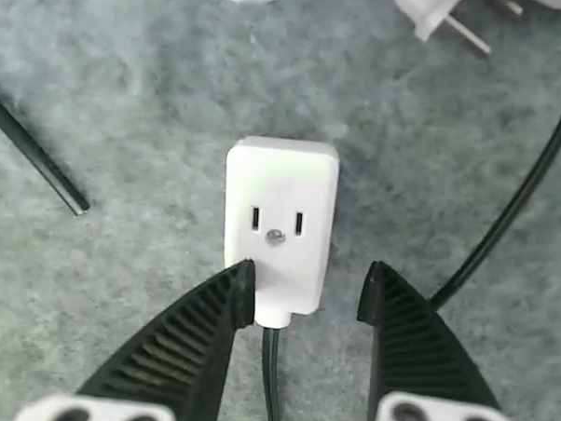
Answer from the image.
depth of point (126, 162) - 13.3 centimetres
point (303, 324) distance from viewpoint - 14.5 centimetres
point (484, 336) range from camera - 14.3 centimetres
camera-nearest of point (401, 211) and point (167, 404) - Point (167, 404)
point (315, 20) camera range - 11.9 centimetres
point (401, 211) distance from point (303, 324) - 5.1 centimetres
depth reading for point (539, 47) - 11.8 centimetres
line length point (484, 336) to point (315, 20) - 11.7 centimetres
